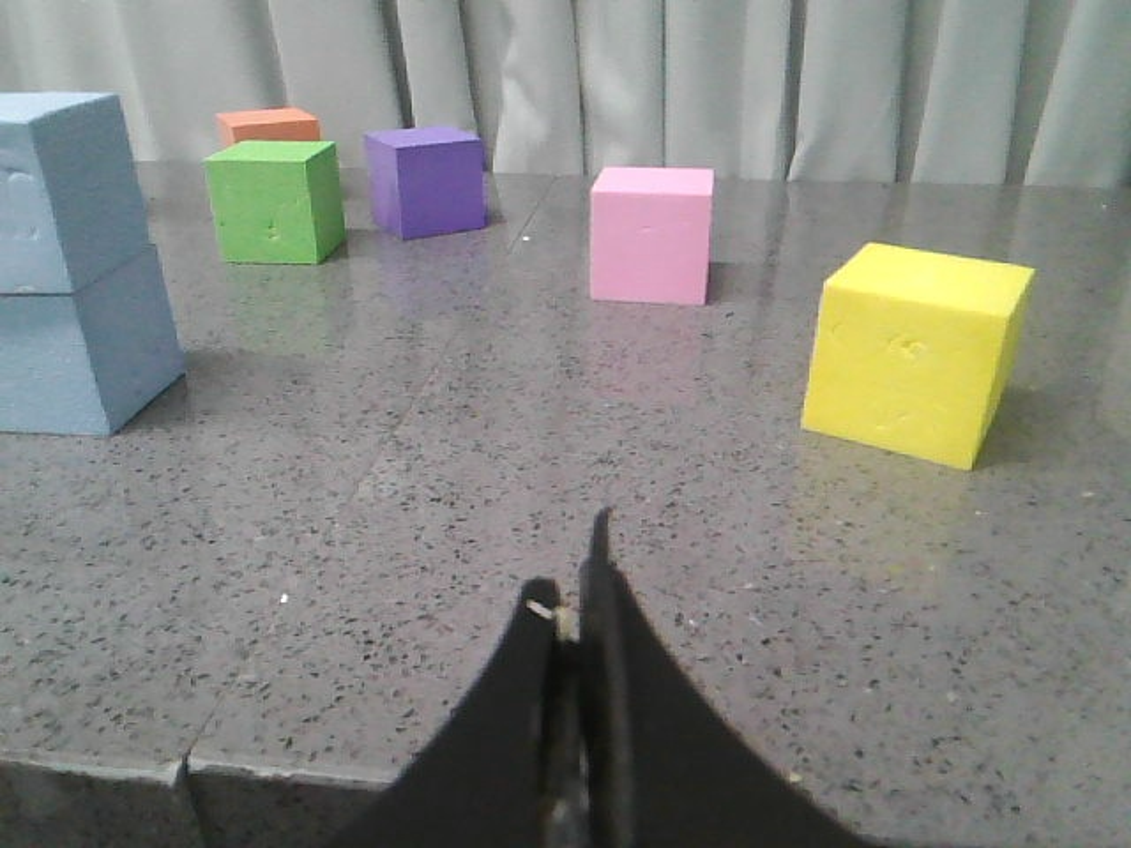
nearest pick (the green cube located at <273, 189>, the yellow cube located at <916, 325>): The yellow cube.
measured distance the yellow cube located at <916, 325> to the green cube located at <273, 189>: 14.4 inches.
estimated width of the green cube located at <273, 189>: 3.0 inches.
